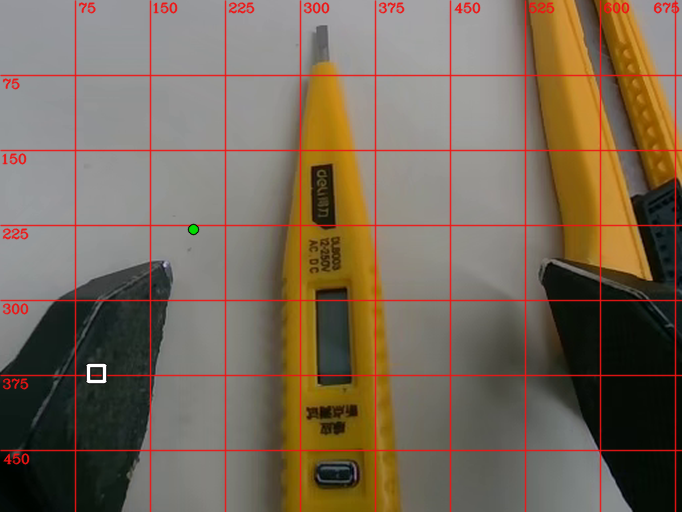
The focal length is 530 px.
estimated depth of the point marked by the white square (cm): 6.7
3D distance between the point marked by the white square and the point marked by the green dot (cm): 4.5
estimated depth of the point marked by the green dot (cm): 10.7
